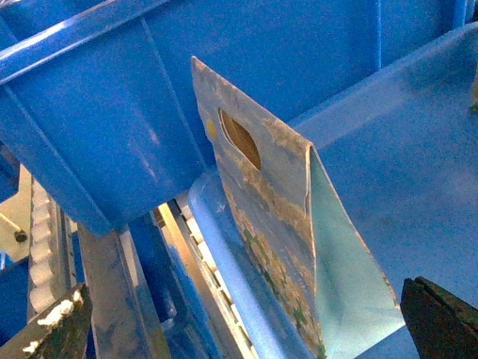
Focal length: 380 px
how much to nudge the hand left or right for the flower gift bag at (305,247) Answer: Right: 1 inch.
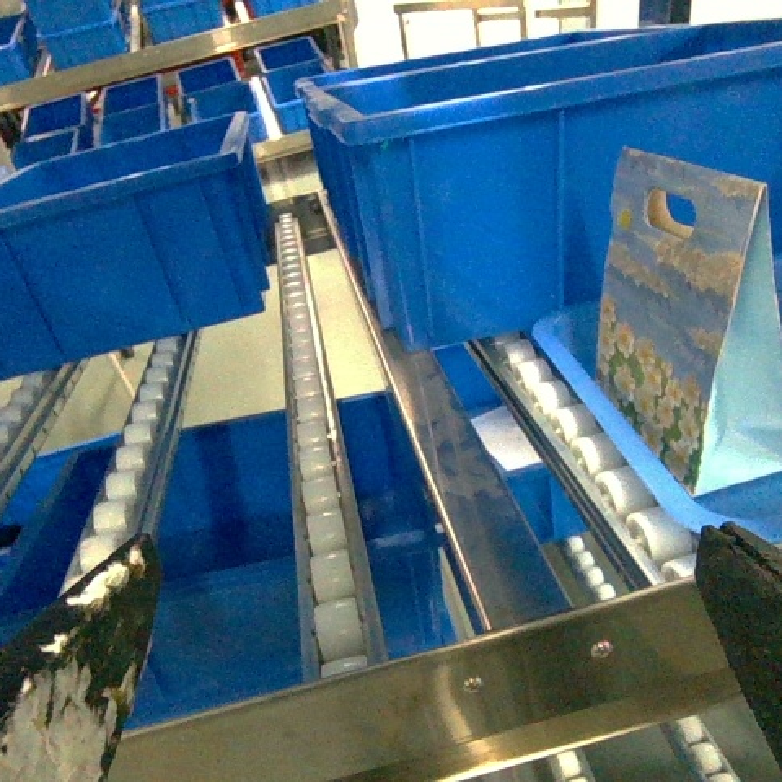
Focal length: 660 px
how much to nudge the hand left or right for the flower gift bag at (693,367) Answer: Right: 6 inches.
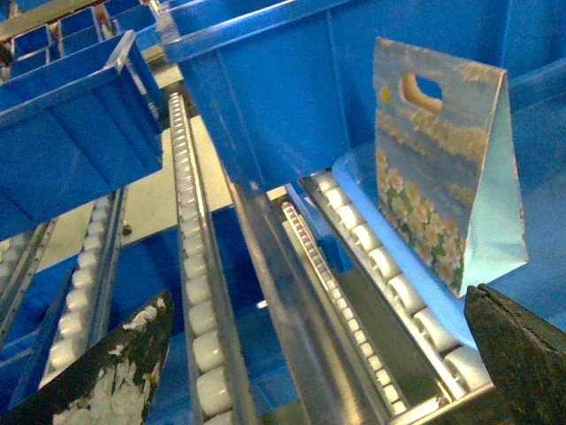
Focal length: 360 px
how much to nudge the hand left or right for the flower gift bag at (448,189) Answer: Right: 4 inches.
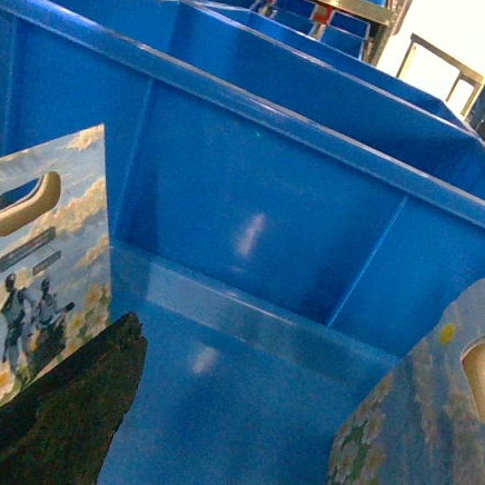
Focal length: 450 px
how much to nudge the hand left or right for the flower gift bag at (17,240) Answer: Left: 5 inches.
